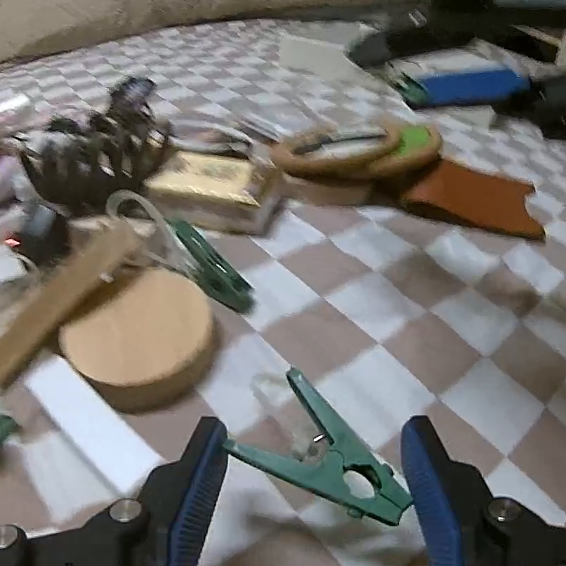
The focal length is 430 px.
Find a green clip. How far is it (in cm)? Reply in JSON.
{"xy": [215, 275], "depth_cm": 19.8}
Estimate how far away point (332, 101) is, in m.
0.45
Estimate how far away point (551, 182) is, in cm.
37.3
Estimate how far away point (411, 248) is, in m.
0.25
